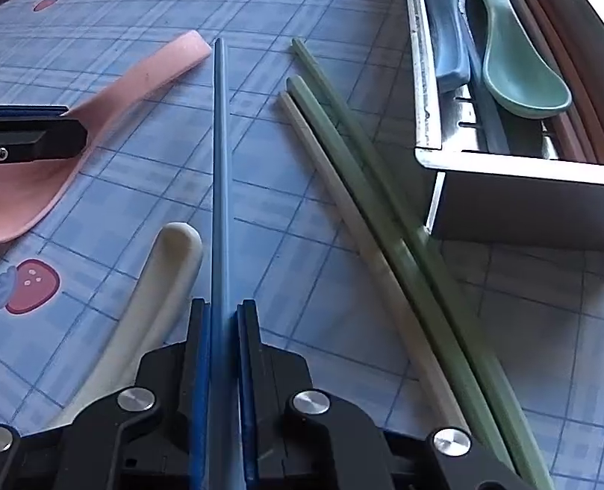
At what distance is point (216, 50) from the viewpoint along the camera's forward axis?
8.23 inches

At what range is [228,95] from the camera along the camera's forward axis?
0.657ft

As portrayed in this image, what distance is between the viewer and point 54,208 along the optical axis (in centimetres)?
17.1

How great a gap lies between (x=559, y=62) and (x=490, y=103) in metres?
0.06

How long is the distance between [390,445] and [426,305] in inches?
2.22

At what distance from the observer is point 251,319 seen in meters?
0.11

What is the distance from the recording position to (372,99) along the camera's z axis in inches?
7.46

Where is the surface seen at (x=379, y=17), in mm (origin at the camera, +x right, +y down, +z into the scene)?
(47, -122, 228)

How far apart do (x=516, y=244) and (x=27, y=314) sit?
17.1 centimetres

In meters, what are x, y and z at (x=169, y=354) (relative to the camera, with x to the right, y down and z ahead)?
(-0.029, 0.025, 0.099)

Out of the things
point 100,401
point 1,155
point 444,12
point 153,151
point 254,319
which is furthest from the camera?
point 444,12

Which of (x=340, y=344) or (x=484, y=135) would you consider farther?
(x=484, y=135)

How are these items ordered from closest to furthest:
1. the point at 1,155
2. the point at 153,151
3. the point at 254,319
the point at 254,319, the point at 1,155, the point at 153,151

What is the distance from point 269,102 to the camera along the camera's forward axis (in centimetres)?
19.4

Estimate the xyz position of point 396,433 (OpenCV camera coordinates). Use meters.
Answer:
(0.019, 0.036, 0.083)

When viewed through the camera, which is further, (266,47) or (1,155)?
(266,47)

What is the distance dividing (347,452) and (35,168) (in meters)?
0.17

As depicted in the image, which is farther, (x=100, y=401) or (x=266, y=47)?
(x=266, y=47)

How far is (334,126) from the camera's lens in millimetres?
178

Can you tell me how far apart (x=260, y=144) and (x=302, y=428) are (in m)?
0.12

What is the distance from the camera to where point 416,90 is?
0.13 meters

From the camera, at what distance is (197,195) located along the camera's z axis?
0.17m

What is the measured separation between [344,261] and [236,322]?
0.143 ft
